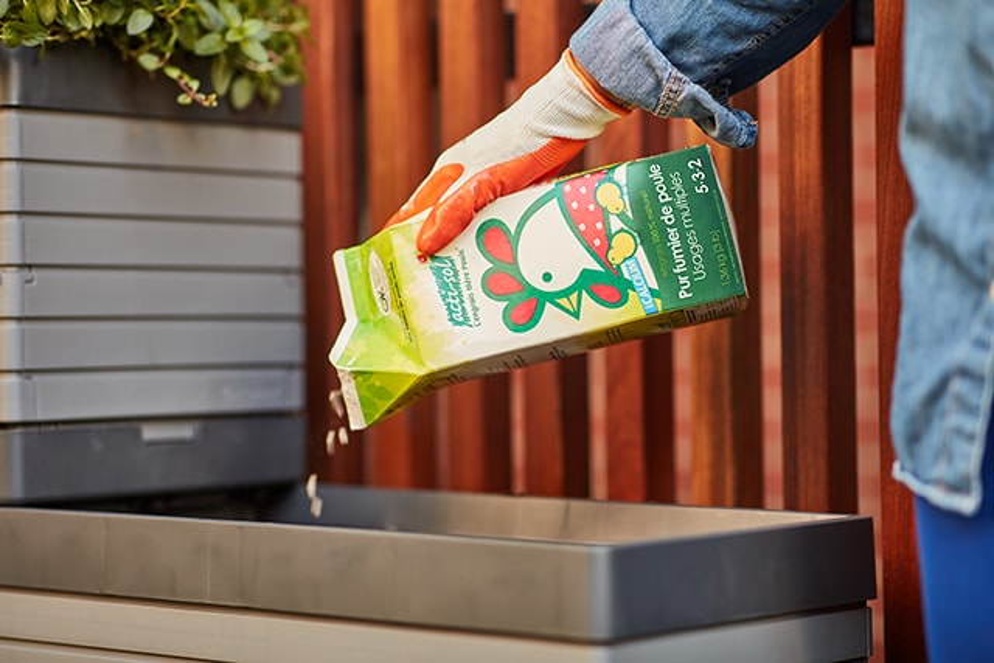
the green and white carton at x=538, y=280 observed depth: 136 centimetres.
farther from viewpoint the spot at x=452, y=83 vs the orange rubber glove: The spot at x=452, y=83.
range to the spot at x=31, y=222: 158 centimetres.
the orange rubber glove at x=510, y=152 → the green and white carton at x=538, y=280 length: 9 centimetres.
